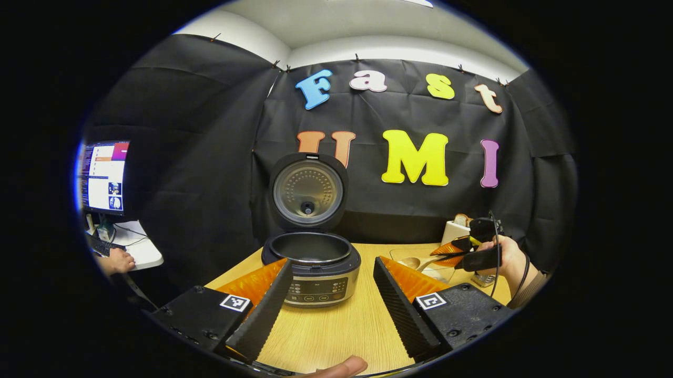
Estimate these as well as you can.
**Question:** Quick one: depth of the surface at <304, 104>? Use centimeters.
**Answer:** 89.3 cm

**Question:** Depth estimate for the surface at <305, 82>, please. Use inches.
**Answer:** 35.4 in

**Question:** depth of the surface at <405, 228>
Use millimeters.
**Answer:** 729 mm

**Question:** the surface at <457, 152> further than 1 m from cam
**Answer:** no

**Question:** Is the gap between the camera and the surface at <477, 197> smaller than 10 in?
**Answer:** no

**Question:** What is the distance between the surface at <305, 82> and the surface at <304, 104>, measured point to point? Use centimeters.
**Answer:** 23.3 cm

